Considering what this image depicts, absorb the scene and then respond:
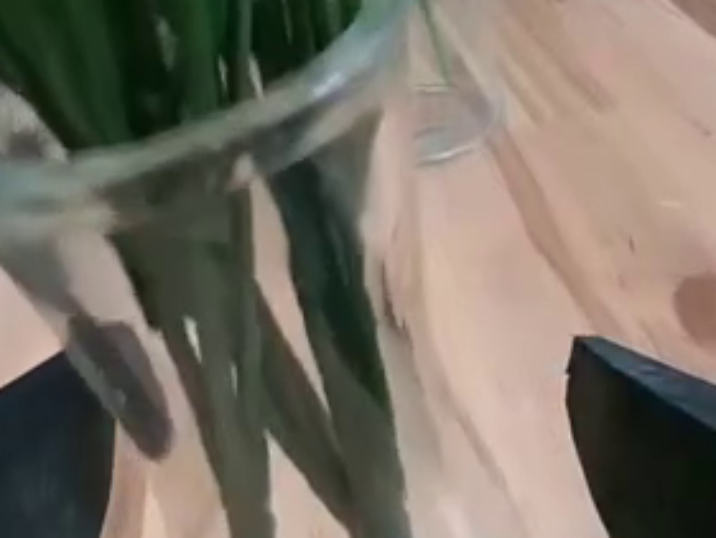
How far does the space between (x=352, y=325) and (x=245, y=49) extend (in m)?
0.030

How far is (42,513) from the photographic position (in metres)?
0.077

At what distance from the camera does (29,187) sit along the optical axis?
6.4cm

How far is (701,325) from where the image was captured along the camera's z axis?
223 mm

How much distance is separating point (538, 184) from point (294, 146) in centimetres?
22.8

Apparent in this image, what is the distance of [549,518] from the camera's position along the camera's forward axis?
19.1cm

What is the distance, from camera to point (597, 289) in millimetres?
242

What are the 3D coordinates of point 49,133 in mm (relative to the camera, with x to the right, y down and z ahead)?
(-27, -12, 70)

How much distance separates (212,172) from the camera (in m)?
0.066

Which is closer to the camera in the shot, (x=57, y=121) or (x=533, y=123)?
(x=57, y=121)

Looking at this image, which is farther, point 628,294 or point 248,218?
point 628,294

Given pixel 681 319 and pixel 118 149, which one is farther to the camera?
pixel 681 319

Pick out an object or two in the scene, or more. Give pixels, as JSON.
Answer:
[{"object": "clear glass carafe-shaped vase", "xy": [289, 353]}]

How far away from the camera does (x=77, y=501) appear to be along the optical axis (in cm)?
8.6

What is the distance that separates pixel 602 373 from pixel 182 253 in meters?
0.053

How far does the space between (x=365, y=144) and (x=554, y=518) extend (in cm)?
14.1

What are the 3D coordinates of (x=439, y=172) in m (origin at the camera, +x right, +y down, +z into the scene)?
(0.029, -0.036, 0.305)

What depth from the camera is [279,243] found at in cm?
7.4
